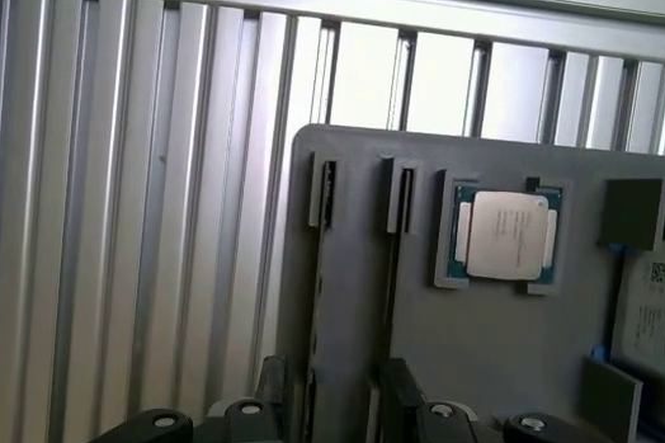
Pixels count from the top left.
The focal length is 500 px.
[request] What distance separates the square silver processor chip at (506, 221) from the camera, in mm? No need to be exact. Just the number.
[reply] 243
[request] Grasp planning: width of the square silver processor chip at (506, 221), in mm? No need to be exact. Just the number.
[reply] 39
